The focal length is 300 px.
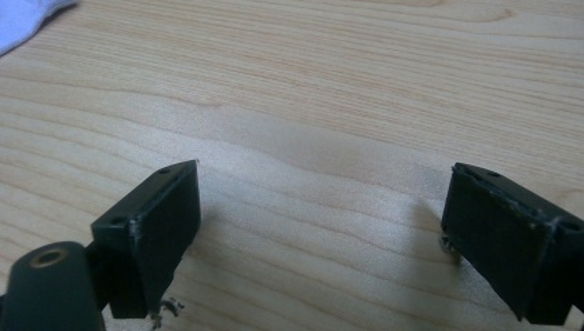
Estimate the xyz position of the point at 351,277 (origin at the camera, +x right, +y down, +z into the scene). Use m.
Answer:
(0.019, 0.035, 0.093)

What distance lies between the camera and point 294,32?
14.5 cm

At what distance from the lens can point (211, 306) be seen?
0.292 feet

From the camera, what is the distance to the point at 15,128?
119 millimetres

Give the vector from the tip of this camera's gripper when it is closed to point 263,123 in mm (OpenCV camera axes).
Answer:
(-20, -25, 8)

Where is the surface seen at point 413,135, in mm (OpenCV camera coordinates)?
(49, -12, 118)

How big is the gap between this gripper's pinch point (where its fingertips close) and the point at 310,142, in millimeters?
18

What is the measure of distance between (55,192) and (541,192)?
17.4 centimetres

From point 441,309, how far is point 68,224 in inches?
4.86

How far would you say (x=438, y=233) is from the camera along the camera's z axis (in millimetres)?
99

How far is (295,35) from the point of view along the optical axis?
0.144m

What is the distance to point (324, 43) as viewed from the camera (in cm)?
14.2

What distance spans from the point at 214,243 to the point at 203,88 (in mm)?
67

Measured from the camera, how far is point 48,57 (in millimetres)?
137

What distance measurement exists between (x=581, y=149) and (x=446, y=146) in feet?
0.171

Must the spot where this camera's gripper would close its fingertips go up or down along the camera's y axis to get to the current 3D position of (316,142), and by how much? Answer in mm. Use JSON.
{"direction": "up", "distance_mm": 17}

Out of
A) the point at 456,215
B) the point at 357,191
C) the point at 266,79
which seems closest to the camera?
the point at 456,215

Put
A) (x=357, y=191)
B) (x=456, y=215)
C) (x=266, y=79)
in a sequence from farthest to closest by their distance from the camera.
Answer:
(x=266, y=79) > (x=357, y=191) > (x=456, y=215)

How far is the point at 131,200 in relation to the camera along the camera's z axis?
0.222 ft

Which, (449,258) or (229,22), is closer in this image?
(449,258)

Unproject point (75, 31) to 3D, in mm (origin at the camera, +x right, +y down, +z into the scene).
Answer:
(-106, -66, 145)

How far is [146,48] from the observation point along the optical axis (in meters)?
0.140

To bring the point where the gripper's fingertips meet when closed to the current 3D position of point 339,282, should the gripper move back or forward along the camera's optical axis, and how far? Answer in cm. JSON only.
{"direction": "back", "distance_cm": 2.0}

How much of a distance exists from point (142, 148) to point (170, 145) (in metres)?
0.011

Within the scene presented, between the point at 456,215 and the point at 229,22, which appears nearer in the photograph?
the point at 456,215

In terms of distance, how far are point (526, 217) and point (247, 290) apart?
0.074 metres

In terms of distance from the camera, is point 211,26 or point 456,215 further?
point 211,26
